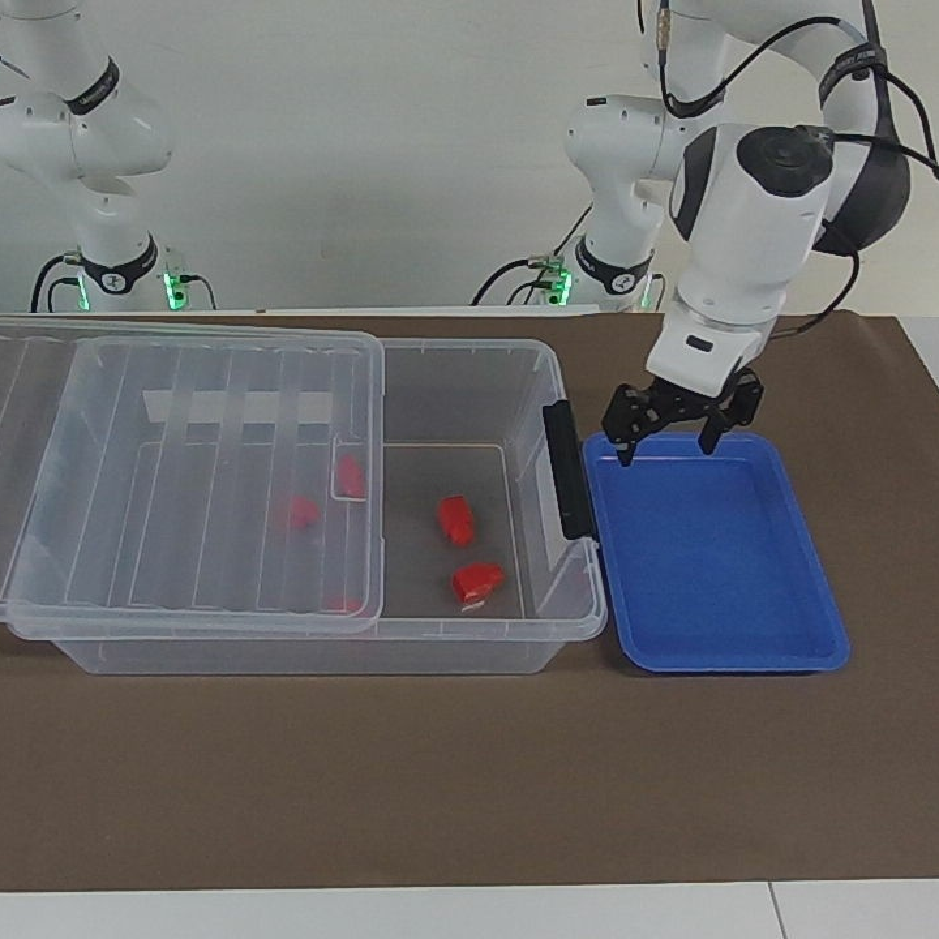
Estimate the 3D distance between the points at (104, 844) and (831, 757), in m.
0.771
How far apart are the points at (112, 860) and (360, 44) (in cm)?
142.7
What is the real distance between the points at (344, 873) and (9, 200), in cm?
159.4
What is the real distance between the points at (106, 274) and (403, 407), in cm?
52.9
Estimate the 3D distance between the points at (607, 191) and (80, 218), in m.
0.783
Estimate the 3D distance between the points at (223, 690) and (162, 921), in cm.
23.0
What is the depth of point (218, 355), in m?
0.954
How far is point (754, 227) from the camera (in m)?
0.595
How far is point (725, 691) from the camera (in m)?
0.902
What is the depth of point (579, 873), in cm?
79.2
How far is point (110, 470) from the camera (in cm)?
85.1
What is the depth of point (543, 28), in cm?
150.7
